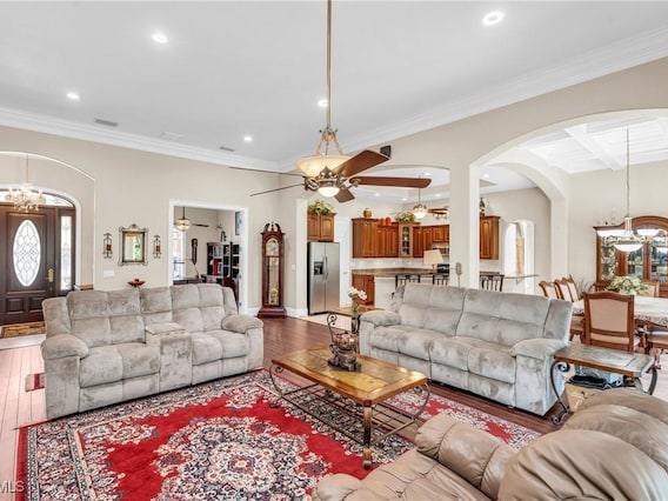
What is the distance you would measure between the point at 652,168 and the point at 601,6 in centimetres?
558

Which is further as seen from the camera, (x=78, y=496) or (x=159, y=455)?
(x=159, y=455)

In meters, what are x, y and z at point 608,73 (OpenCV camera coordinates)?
(2.68, -1.74, 3.68)

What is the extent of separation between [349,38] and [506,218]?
7.41 m

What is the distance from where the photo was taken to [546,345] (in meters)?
3.34

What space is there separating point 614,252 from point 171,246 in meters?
8.34

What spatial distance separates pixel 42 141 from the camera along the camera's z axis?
5230 mm

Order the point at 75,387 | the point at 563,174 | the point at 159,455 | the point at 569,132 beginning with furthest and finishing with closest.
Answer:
the point at 563,174 → the point at 569,132 → the point at 75,387 → the point at 159,455

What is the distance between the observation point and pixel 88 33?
3182 millimetres

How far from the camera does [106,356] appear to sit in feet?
10.8

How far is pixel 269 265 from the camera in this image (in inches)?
312

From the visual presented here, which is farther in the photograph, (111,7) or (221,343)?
(221,343)

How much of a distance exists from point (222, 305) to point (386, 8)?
3.73 meters

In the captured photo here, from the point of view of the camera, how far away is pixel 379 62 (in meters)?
3.75

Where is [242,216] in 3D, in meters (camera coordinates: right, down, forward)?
(-1.96, -0.72, 7.70)

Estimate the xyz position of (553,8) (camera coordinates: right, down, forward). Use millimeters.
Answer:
(1725, -1909, 2944)

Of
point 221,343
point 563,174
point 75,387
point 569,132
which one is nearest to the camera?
point 75,387

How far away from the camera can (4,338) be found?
579 centimetres

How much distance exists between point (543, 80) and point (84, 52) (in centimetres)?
476

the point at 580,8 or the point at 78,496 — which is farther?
the point at 580,8

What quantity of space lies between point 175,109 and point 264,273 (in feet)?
12.8

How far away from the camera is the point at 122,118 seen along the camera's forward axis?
524 centimetres

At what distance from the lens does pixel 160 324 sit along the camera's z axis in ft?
13.5
